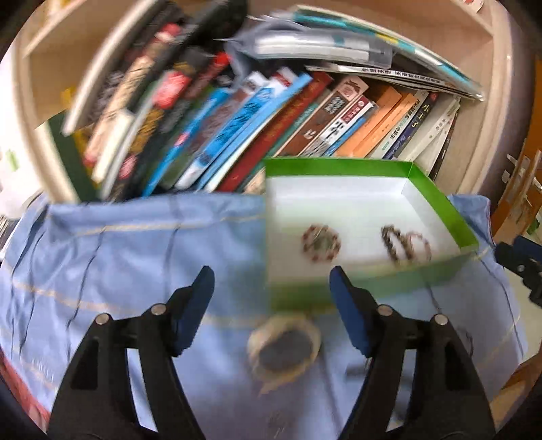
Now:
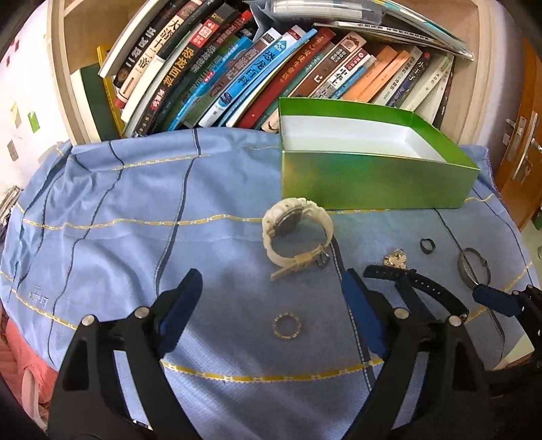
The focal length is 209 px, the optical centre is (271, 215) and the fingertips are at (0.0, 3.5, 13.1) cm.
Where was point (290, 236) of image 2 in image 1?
[276, 344]
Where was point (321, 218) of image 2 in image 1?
[308, 332]
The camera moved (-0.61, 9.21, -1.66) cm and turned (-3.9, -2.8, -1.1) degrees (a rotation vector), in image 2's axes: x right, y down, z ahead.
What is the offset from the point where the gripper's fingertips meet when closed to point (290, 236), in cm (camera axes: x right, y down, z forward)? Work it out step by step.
In image 1: (276, 344)
Lens distortion: too large to triangulate
Estimated depth ~ 20.0 cm
Right of the camera = (x - centre x) * depth / focal length = (290 - 271) * 20.0 / 209 = 1.8 cm
Down from the camera = (y - centre y) * depth / focal length = (236 - 215) * 20.0 / 209 = 2.0 cm
Offset = (right, down, depth) - fingertips = (1.8, 2.0, 20.0) - (0.0, 3.5, 13.1) = (1.8, -1.5, 6.9) cm
Would closing now pinch that exact spot? no
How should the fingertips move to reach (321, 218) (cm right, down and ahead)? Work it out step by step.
In image 1: (308, 332)
Lens distortion: too large to triangulate
Estimated depth ~ 18.6 cm
Right of the camera = (x - centre x) * depth / focal length = (321 - 271) * 18.6 / 209 = 4.4 cm
Down from the camera = (y - centre y) * depth / focal length = (218 - 215) * 18.6 / 209 = 0.3 cm
Offset = (right, down, depth) - fingertips = (4.4, 0.3, 18.6) - (0.0, 3.5, 13.1) = (4.4, -3.2, 5.5) cm
Would closing now pinch that exact spot? no
